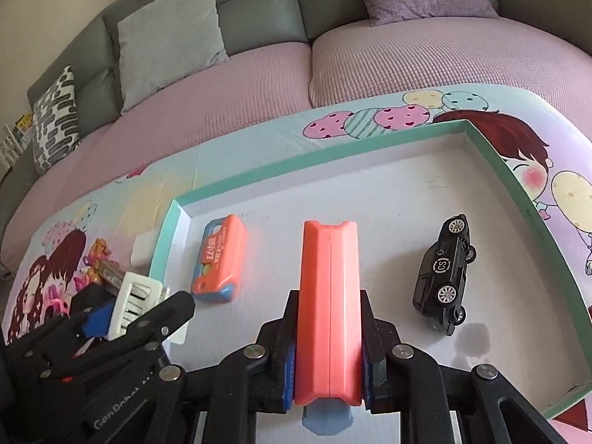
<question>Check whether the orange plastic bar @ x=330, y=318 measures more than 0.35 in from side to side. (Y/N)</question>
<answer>Y</answer>
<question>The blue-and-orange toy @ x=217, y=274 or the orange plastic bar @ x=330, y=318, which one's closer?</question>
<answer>the orange plastic bar</answer>
